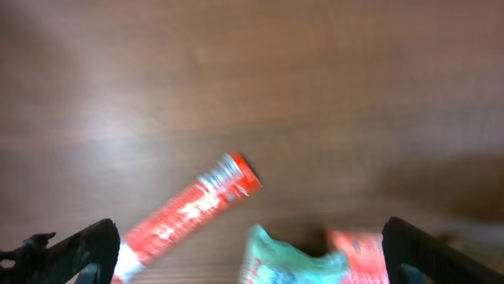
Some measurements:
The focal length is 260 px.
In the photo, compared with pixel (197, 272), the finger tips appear higher.
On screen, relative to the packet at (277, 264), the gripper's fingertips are higher.
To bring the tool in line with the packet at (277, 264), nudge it right.
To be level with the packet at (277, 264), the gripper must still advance 7.1 cm.
